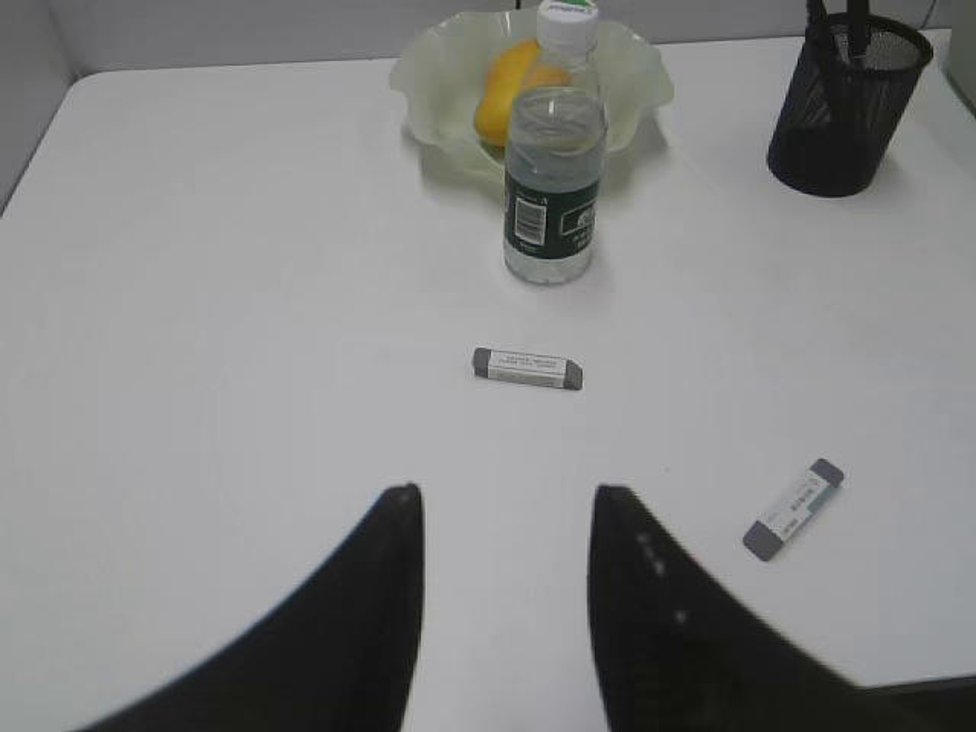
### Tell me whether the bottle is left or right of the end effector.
right

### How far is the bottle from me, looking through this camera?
about 0.41 meters

